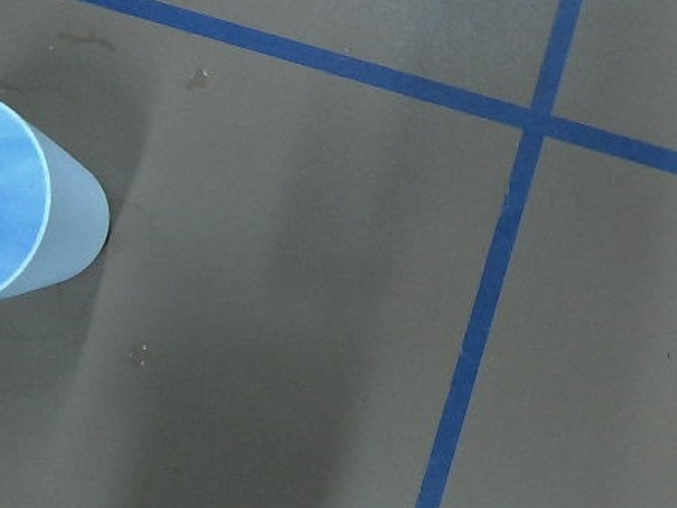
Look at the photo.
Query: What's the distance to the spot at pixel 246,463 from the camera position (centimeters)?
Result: 32.0 cm.
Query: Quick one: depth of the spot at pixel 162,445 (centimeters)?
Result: 32.2 cm.
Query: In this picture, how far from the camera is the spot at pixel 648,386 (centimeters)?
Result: 31.3 cm.
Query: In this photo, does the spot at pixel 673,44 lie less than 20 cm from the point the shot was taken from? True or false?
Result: False.
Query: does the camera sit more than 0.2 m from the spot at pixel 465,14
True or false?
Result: True.
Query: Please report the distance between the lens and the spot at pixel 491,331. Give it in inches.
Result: 12.5 in.
